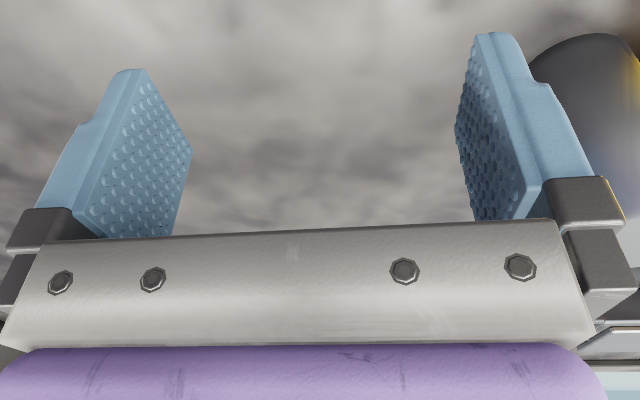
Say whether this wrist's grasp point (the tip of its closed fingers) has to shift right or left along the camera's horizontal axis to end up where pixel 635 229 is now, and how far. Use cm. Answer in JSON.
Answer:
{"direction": "right", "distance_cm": 9.7}

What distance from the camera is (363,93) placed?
176 millimetres

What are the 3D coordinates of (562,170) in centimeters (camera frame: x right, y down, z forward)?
(4.8, -0.6, 7.7)

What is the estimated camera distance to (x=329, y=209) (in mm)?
257

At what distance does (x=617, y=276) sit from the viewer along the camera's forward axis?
0.066m

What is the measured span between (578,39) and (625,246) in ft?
0.261

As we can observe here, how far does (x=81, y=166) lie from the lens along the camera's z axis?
0.314ft

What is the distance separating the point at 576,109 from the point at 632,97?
0.62 inches

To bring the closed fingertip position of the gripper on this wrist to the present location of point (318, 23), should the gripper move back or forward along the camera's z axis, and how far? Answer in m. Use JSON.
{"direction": "forward", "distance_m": 0.021}

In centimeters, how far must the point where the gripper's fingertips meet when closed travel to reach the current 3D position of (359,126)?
7.0

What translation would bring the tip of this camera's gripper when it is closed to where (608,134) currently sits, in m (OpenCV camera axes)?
(0.095, 0.011, -0.002)

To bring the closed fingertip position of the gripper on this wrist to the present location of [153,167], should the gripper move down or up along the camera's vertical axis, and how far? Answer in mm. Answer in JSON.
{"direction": "down", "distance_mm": 22}

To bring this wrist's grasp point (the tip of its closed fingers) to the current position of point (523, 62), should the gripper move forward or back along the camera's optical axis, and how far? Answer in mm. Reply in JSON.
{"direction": "back", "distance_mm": 30}

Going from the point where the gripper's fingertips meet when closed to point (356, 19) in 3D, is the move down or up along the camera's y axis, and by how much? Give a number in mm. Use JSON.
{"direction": "up", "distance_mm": 35}

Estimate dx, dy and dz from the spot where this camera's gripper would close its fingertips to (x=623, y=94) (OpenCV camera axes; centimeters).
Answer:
(10.4, -0.3, 0.3)

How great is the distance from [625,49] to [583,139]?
0.046 metres

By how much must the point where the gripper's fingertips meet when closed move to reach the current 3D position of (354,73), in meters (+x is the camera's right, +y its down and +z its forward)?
(0.018, -0.022, 0.040)

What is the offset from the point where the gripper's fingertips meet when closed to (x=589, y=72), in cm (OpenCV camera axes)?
(9.9, -1.3, 1.2)

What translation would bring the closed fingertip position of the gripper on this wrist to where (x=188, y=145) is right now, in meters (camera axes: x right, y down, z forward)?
(-0.045, 0.012, 0.016)

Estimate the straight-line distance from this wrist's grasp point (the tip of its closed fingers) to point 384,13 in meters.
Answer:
0.048
